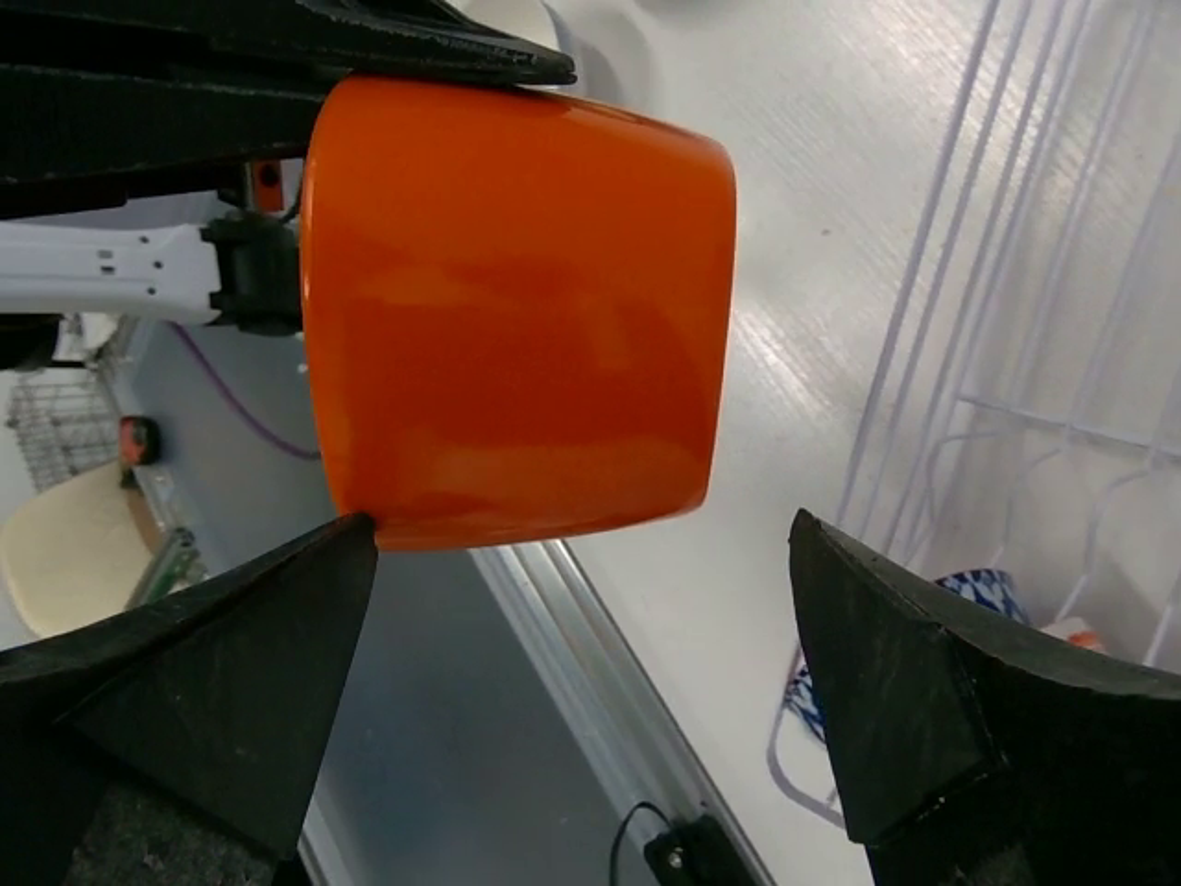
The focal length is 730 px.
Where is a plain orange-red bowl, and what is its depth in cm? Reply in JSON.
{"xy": [519, 253], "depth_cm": 13.1}
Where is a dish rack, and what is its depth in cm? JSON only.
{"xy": [1019, 443], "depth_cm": 36.5}
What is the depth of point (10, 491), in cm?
196.8
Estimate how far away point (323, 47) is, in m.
0.130
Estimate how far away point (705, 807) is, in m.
0.497
